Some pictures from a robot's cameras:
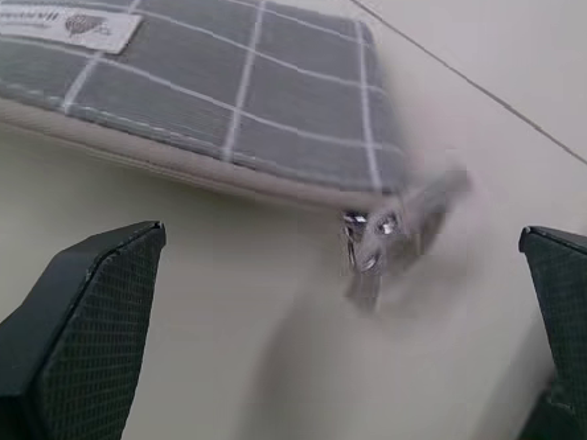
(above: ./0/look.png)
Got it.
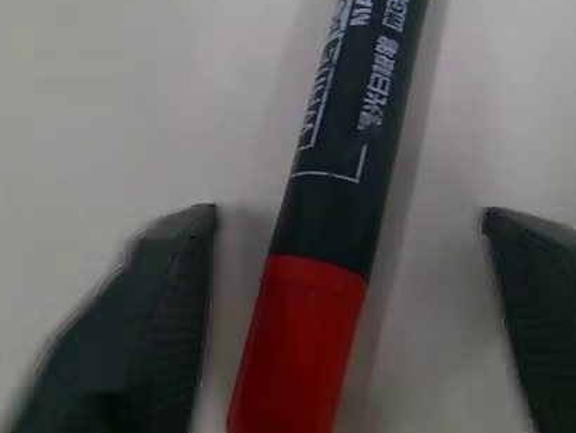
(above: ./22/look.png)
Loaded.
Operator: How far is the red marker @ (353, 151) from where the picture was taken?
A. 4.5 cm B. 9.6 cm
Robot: B
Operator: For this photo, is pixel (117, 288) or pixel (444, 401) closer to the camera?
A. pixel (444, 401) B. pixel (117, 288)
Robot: B
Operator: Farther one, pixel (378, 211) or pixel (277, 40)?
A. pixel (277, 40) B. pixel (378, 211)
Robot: A
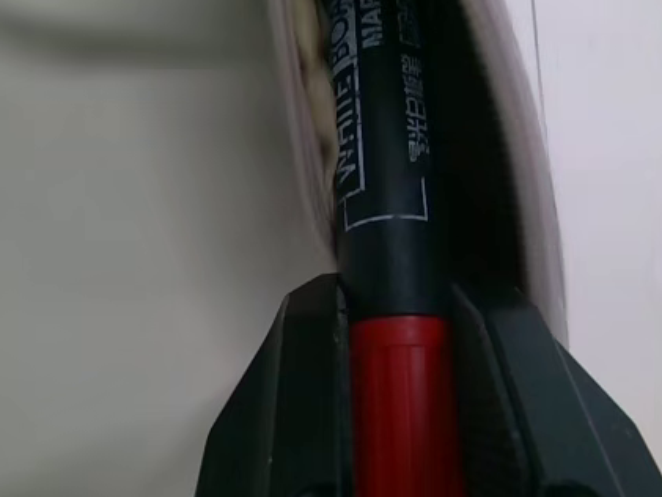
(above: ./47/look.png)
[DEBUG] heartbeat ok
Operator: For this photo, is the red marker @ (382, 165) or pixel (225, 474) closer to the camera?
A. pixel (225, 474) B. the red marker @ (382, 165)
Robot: A
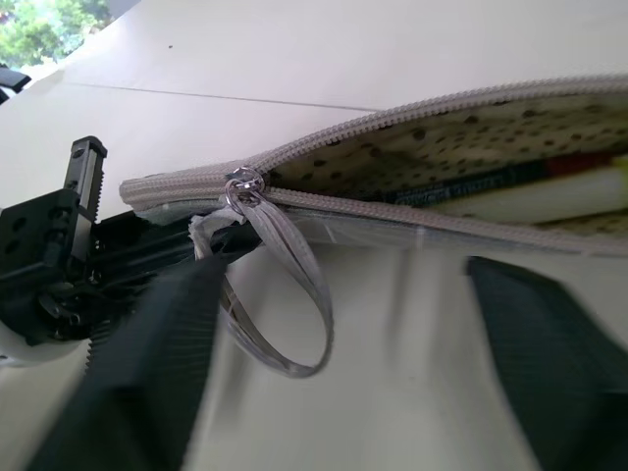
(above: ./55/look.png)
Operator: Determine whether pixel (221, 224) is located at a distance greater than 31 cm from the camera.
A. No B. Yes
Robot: A
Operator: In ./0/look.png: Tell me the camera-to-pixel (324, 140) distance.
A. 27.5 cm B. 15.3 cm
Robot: B
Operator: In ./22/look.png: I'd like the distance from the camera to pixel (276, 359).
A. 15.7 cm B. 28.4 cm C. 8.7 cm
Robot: C
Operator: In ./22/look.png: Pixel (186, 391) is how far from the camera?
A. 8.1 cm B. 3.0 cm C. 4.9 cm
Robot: A
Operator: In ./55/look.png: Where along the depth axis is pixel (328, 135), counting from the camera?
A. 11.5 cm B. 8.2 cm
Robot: A
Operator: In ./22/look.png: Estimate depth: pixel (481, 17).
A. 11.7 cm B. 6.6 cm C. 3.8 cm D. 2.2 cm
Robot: A
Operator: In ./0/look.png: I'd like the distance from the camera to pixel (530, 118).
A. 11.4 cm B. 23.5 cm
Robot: B
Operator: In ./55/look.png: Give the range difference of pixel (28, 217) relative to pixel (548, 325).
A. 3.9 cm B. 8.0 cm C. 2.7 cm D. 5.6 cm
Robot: B
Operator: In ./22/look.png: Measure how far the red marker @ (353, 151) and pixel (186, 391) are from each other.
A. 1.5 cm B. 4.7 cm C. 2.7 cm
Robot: B
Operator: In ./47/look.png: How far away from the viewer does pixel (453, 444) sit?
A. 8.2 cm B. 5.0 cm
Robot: A
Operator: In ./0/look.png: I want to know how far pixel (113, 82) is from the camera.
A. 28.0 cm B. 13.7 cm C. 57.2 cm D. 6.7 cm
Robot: B
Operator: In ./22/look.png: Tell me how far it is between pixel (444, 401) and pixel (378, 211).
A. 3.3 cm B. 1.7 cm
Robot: A
